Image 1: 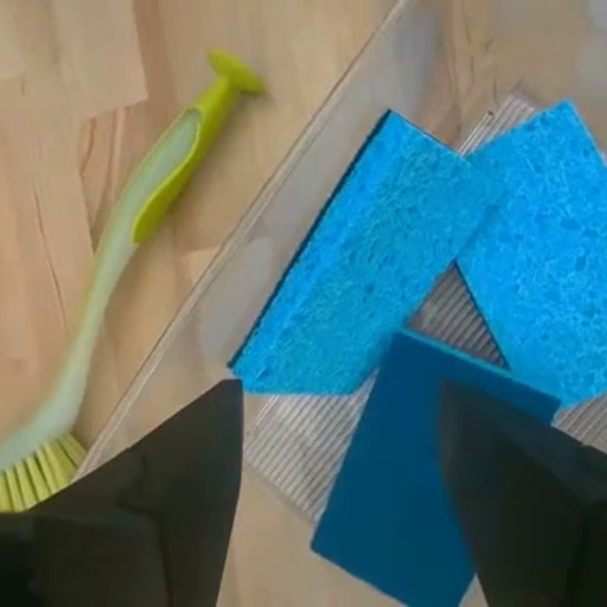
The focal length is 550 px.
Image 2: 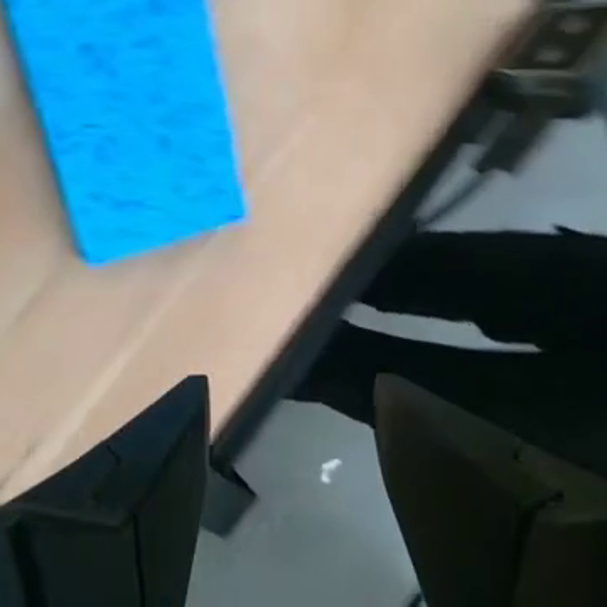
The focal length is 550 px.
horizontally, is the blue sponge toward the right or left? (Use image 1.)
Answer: right
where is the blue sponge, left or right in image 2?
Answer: left
